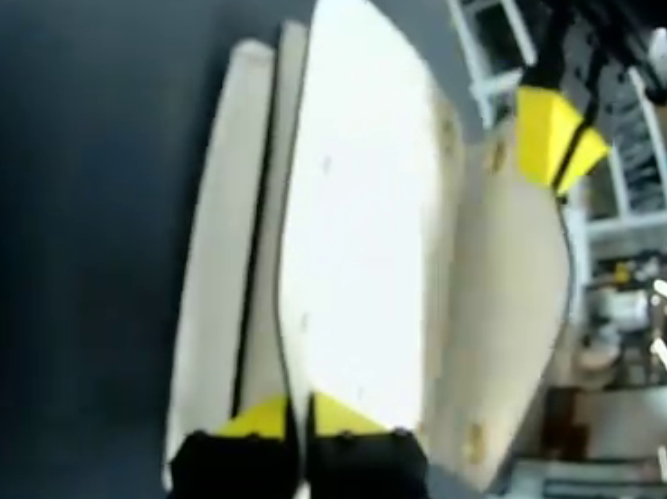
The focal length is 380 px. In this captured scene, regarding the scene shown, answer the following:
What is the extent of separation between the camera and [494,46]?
3.189 metres

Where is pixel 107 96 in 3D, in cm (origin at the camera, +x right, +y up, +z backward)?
(-8.1, 5.6, -11.4)

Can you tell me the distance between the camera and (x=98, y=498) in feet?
0.304

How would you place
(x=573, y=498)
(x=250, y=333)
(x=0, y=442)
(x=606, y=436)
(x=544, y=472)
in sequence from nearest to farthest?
(x=0, y=442) < (x=250, y=333) < (x=573, y=498) < (x=544, y=472) < (x=606, y=436)

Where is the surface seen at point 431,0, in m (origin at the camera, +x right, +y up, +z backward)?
(0.132, 0.317, -0.410)

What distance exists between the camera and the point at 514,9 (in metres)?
2.492

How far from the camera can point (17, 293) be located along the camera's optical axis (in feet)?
0.282

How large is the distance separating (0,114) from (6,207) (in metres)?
0.032

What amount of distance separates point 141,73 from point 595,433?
15.134 feet

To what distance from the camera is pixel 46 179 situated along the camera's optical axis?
0.316 feet

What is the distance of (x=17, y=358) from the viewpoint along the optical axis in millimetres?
83

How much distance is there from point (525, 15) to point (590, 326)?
3.220m

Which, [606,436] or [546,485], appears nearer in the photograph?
[546,485]

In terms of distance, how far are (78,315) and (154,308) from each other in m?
0.028

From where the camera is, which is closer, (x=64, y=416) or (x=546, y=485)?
(x=64, y=416)

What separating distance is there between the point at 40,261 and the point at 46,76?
0.065m

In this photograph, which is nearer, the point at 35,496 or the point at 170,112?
the point at 35,496

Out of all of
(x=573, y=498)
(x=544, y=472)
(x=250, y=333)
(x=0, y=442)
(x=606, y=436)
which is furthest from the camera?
(x=606, y=436)

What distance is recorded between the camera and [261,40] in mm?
177

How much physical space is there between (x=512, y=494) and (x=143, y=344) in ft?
11.778

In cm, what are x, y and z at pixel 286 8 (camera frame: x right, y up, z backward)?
(-2.5, 14.3, -19.5)

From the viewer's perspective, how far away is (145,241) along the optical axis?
0.123m

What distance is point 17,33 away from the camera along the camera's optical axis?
8.5 cm
